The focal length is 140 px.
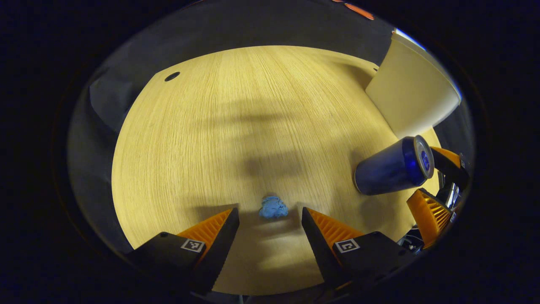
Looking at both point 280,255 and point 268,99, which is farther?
point 268,99

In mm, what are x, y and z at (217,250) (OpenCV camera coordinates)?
(-39, 81, 71)

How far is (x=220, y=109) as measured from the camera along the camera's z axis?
8.08 inches

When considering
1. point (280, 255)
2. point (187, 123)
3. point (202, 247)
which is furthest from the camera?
point (187, 123)

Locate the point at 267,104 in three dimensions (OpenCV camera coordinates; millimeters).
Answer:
(-4, -100, 215)

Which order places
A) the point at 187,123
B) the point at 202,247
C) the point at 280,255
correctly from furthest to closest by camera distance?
1. the point at 187,123
2. the point at 280,255
3. the point at 202,247

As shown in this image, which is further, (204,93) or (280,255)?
(204,93)

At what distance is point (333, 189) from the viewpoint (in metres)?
0.17

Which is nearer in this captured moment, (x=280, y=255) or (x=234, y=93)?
(x=280, y=255)

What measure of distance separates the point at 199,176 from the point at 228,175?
0.04 metres

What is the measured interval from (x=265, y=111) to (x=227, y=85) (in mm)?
112

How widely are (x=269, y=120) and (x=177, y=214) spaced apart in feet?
0.71

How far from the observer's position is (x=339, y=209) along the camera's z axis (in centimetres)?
16.1

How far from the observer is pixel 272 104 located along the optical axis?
0.706 ft

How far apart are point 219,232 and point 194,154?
0.13 meters

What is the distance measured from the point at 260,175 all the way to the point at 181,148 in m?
0.13

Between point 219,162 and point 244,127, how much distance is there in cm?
7.0

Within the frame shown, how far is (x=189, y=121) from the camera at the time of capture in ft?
0.64

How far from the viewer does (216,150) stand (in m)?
0.18

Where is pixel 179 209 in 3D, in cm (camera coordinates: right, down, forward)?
(-13.0, 8.8, 14.8)

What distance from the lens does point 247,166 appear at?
0.18 m

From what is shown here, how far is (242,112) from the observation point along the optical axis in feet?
0.68

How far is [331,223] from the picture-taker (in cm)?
10.1
